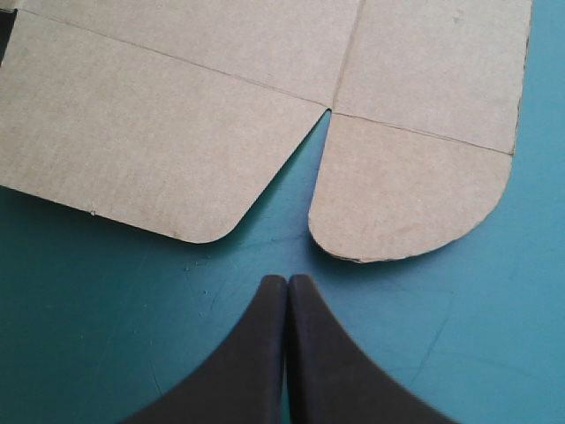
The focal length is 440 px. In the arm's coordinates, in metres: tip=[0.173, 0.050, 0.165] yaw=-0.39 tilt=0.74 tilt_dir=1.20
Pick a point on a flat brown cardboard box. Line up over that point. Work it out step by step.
Flat brown cardboard box: pixel (177, 79)
Going straight down, the gripper lands at: (285, 330)
Gap right in the picture ≈ -0.063 m
Gap up in the picture ≈ 0.131 m
Picture right, in the arm's axes = (cos(yaw), sin(yaw)) = (cos(-0.39), sin(-0.39)) = (0.925, -0.380)
Picture up, in the arm's axes = (-sin(yaw), cos(yaw)) = (0.380, 0.925)
Move = gap right × picture right + gap up × picture up = -0.063 × (0.925, -0.380) + 0.131 × (0.380, 0.925) = (-0.008, 0.145) m
New position = tip + move = (0.173, 0.050) + (-0.008, 0.145) = (0.165, 0.195) m
Length of the move = √((-0.008)² + 0.145²) = 0.145 m
Lined up to begin with (within 0.02 m)? 0.145 ≥ 0.02, so no
